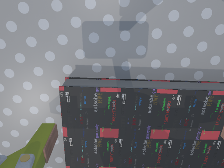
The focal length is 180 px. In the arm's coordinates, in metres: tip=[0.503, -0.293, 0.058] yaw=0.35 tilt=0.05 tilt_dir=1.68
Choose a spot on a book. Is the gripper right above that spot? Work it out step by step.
Book: at (142, 123)
Where the gripper would land: (126, 76)
Gap right in the image ≈ 0.016 m
Gap up in the image ≈ -0.046 m
Image right, in the arm's axes = (cos(yaw), sin(yaw)) = (cos(0.35), sin(0.35)) = (0.939, 0.343)
Image up, in the arm's axes = (-sin(yaw), cos(yaw)) = (-0.343, 0.939)
Move = gap right × image right + gap up × image up = 0.016 × (0.939, 0.343) + (-0.046) × (-0.343, 0.939) = (0.031, -0.038) m
Goal = tip + move = (0.503, -0.293) + (0.031, -0.038) = (0.534, -0.331) m
Distance to move = √(0.031² + (-0.038)²) = 0.049 m
Lined up (within 0.02 m)? 0.049 ≥ 0.02, so no
